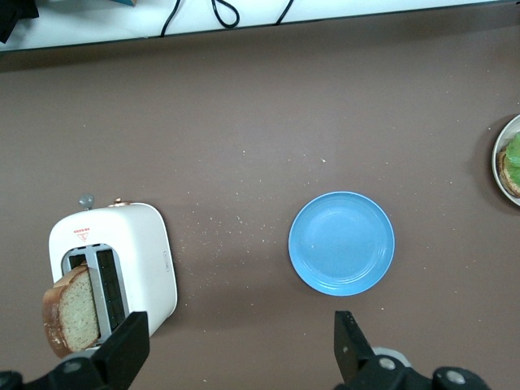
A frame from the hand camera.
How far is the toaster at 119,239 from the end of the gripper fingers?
0.355 m
